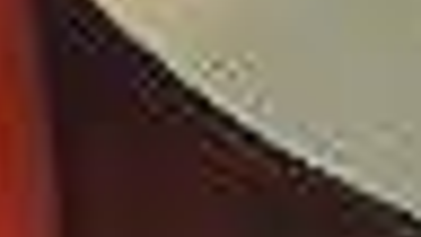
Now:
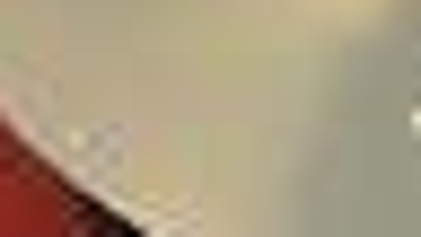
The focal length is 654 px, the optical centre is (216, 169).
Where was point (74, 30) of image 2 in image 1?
out of view
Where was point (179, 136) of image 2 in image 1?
out of view
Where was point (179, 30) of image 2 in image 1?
out of view
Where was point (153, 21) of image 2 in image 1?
out of view
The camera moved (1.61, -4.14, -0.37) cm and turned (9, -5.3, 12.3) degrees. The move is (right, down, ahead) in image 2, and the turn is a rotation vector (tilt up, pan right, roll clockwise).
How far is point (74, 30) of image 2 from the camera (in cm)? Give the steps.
Same point in image 1: out of view, so can't triangulate
Estimated depth ≈ 34.3 cm
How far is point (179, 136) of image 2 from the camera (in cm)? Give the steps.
Same point in image 1: out of view, so can't triangulate
Estimated depth ≈ 33.5 cm
